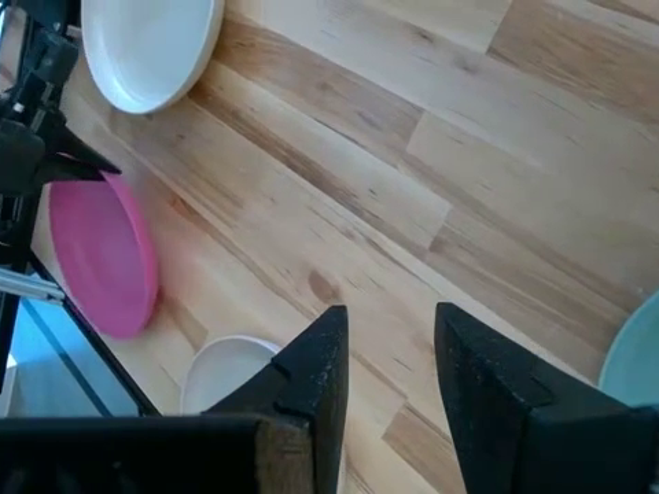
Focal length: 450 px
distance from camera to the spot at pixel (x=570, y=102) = 24 cm
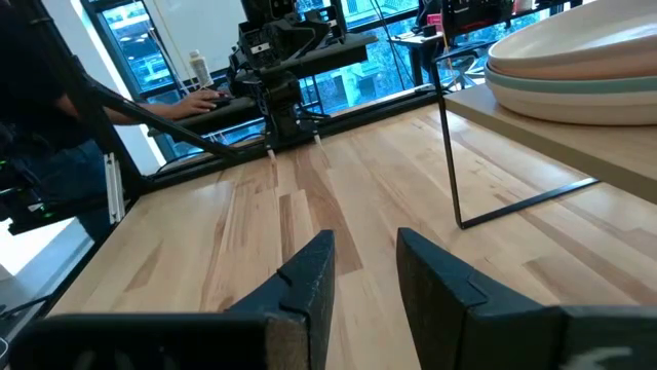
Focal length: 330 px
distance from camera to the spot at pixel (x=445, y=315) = 7 cm
